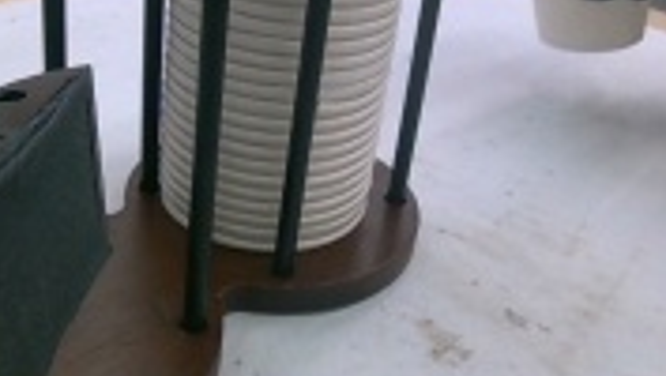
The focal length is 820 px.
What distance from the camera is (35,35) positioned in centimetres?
42.8

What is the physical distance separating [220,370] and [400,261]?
0.077m

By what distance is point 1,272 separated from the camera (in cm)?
7.5

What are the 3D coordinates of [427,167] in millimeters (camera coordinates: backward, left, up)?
(-361, -41, 10)

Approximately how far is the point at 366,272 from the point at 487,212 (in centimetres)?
8.1

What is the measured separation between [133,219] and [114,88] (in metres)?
0.129

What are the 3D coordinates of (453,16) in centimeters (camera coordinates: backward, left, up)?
(-54.7, -8.2, 11.7)

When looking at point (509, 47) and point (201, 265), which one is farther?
point (509, 47)

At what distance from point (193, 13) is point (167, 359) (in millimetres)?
100

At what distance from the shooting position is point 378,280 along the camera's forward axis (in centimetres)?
27.8

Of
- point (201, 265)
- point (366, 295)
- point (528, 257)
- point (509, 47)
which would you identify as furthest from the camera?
point (509, 47)

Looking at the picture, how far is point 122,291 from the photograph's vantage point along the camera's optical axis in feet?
0.814

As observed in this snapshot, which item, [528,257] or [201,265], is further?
[528,257]

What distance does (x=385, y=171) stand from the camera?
329 mm

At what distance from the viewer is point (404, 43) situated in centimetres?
48.8

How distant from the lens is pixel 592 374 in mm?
262

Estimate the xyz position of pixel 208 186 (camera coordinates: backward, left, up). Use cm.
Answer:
(-21.6, 3.3, 0.1)

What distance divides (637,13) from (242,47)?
0.784 feet

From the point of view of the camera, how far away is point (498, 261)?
1.005ft

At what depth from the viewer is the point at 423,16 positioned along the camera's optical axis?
27.5cm

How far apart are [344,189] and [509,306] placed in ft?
0.228

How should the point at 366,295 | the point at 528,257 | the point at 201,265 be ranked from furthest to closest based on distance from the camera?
the point at 528,257
the point at 366,295
the point at 201,265
